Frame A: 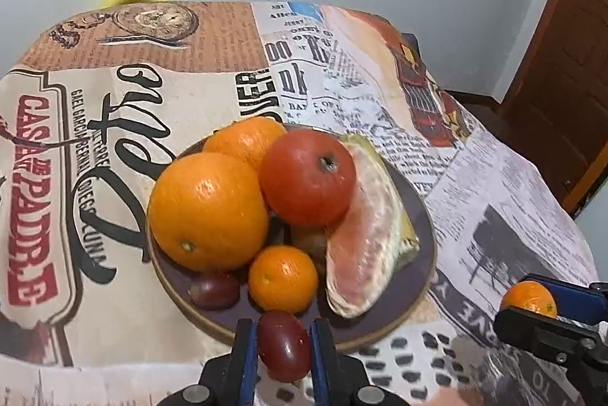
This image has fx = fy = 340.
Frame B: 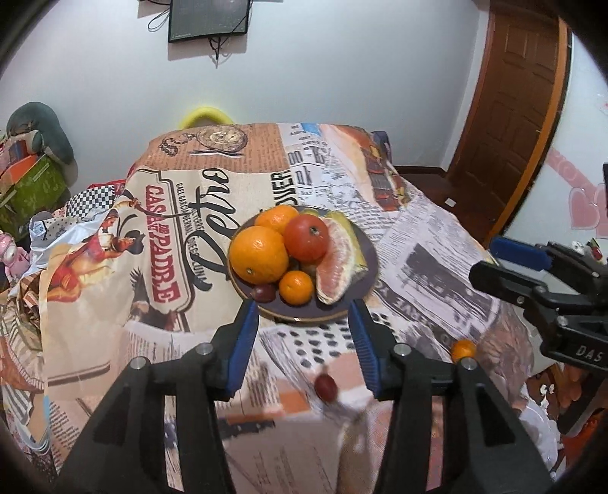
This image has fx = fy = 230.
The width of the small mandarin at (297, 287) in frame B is thirty-eight millimetres.
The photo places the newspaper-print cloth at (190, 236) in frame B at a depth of three hundred twelve millimetres.
